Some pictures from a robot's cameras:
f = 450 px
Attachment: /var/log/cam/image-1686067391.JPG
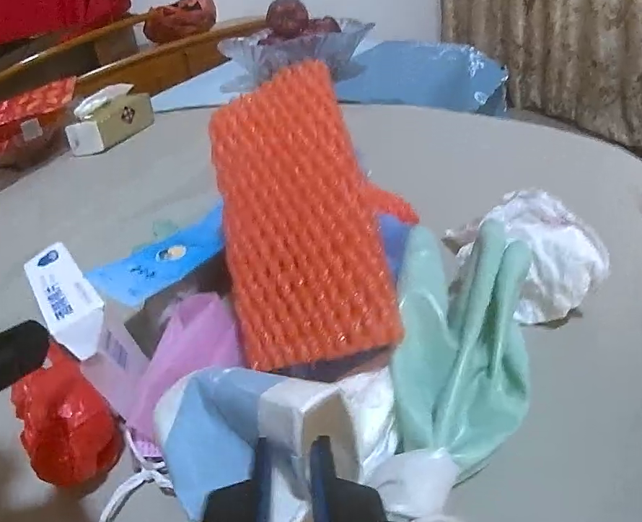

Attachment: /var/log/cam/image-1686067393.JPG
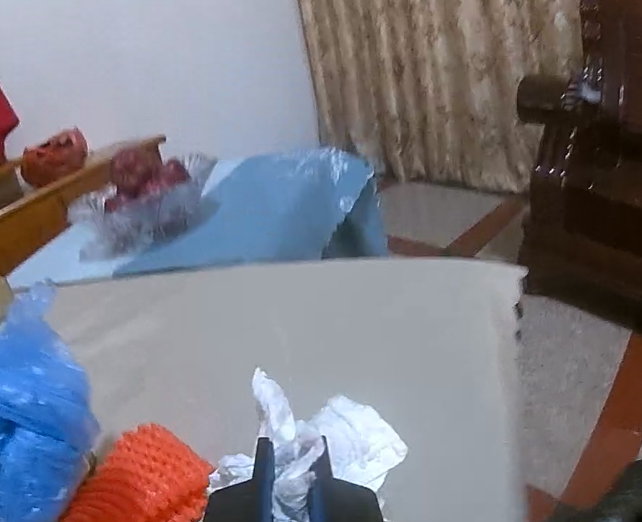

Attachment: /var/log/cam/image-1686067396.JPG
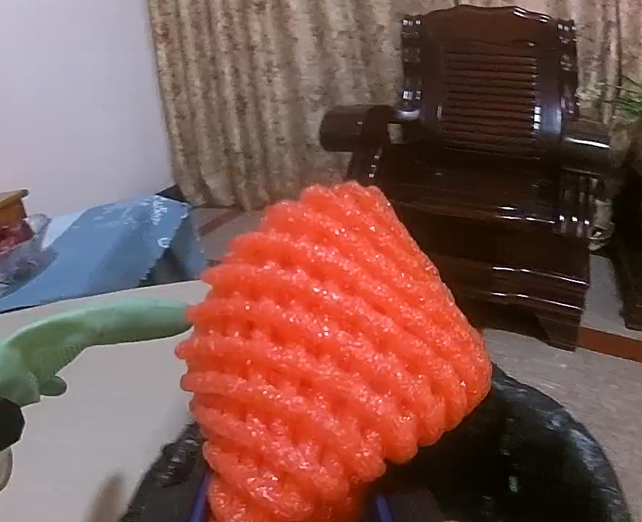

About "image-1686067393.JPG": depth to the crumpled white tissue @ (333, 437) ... 12.2 centimeters
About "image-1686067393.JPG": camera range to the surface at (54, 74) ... 143.6 centimeters
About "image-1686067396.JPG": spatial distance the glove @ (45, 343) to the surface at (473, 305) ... 137.8 centimeters
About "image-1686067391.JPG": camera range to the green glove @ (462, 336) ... 16.2 centimeters
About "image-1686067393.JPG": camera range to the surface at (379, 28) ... 203.8 centimeters
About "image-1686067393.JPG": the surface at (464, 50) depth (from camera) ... 183.9 centimeters
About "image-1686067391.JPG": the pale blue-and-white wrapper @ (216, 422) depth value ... 13.6 centimeters
